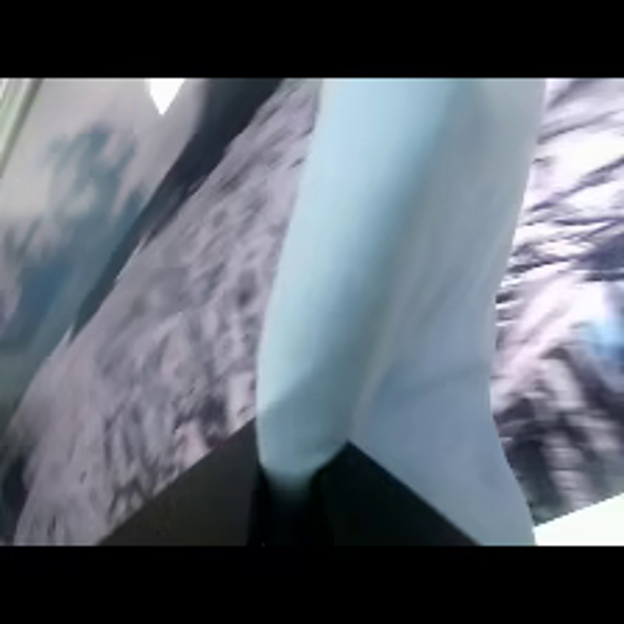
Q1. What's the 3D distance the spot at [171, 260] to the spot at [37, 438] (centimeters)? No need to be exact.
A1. The spot at [171, 260] and the spot at [37, 438] sit about 39 cm from each other.

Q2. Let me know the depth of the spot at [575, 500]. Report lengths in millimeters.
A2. Along the camera's viewing axis, the spot at [575, 500] is 388 mm out.

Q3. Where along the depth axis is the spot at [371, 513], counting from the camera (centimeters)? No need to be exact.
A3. Seen from the camera, the spot at [371, 513] lies at a depth of 10 cm.

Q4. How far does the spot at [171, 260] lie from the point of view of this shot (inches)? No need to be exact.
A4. In camera coordinates, the spot at [171, 260] has a depth of 26 in.

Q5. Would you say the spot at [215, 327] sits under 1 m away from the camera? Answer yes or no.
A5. yes

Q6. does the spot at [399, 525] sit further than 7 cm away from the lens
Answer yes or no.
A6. yes

